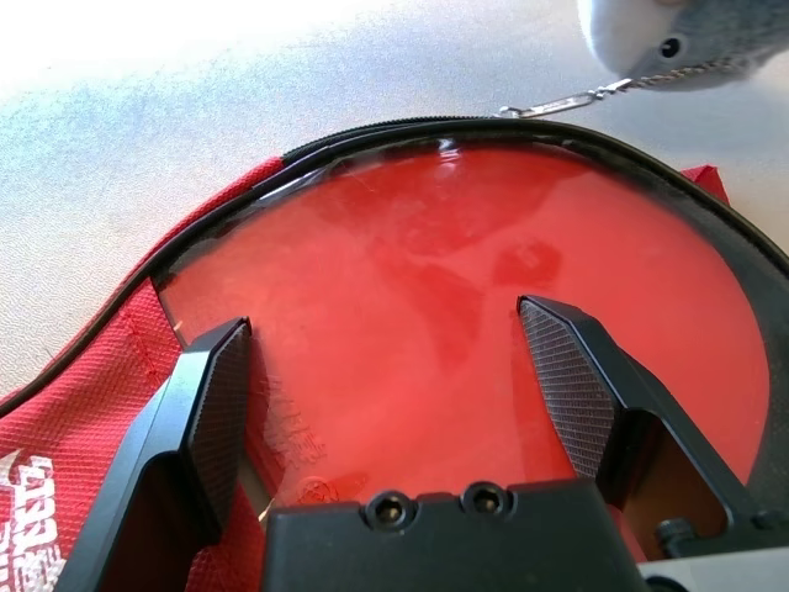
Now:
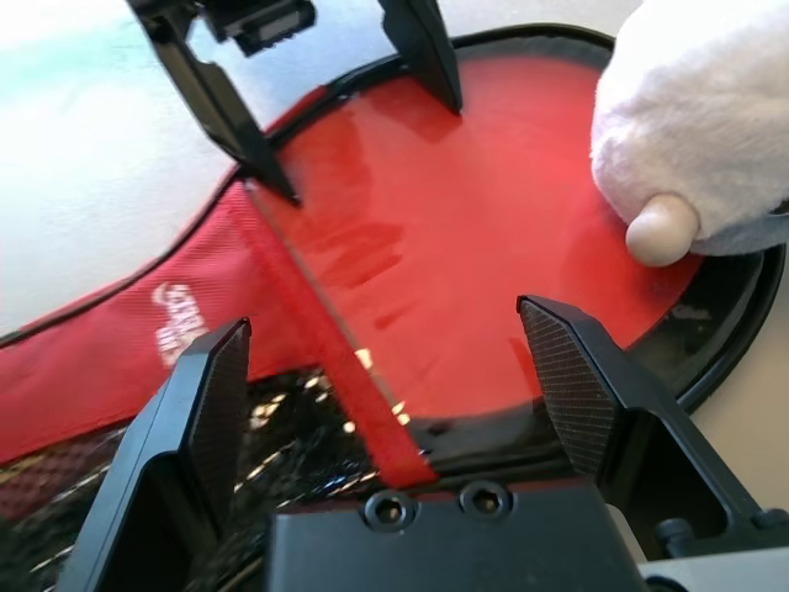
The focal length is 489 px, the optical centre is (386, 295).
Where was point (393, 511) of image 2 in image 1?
on the gripper
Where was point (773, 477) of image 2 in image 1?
out of view
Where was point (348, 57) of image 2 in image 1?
[312, 114]
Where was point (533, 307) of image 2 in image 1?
on the gripper
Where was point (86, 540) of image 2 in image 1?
on the gripper
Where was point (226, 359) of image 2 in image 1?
on the gripper
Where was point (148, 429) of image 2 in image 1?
on the gripper
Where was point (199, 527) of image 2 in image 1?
on the gripper
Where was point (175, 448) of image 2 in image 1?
on the gripper
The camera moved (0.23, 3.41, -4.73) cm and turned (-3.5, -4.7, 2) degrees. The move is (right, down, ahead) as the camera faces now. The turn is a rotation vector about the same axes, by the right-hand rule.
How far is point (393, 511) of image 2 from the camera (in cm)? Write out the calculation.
In image 1: it moves with the camera, so can't triangulate
Estimated depth ≈ 6.5 cm
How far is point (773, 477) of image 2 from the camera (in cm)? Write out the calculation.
In image 1: out of view, so can't triangulate
Estimated depth ≈ 12.8 cm
